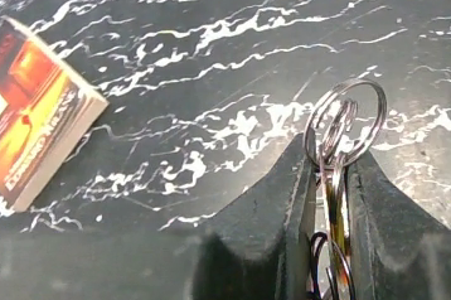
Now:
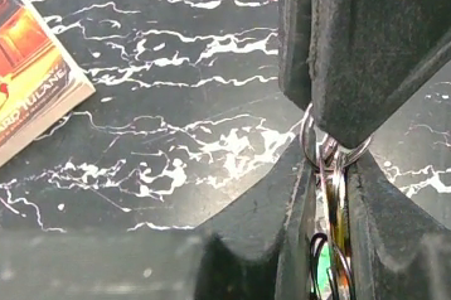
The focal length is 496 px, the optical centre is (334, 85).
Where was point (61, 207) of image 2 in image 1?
[99, 218]
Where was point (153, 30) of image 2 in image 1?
[149, 34]
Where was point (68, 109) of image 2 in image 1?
[87, 126]
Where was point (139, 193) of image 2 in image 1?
[165, 191]
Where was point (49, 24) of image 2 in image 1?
[55, 50]
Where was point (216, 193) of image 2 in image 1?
[235, 176]
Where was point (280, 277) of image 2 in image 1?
on the gripper
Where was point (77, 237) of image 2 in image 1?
on the gripper
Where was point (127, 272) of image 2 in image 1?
on the gripper
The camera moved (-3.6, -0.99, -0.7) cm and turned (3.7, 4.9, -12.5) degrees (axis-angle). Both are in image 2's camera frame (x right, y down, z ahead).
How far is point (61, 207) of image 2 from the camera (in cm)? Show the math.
In image 1: (99, 218)
Lens distortion: small
Corrected for the turn = (99, 218) rotated by (-3.7, -4.9, 12.5) degrees = (12, 197)
Shift in x = 12 - 61 = -49 px
Pixels from centre = 12 - 334 = -322 px
Depth = (focal length * move right - pixels from centre * move ahead) / shift = (496 * (-3.6) - (-322) * (-0.7)) / (-49) = (-1785.6 - 225.4) / (-49) = -2011 / (-49) = 41.0 cm
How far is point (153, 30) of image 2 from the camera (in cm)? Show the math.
In image 1: (149, 34)
Lens distortion: small
Corrected for the turn = (149, 34) rotated by (-3.7, -4.9, 12.5) degrees = (113, 20)
Shift in x = 113 - 153 = -40 px
Pixels from centre = 113 - 334 = -221 px
Depth = (focal length * move right - pixels from centre * move ahead) / shift = (496 * (-3.6) - (-221) * (-0.7)) / (-40) = (-1785.6 - 154.7) / (-40) = -1940.3 / (-40) = 48.5 cm
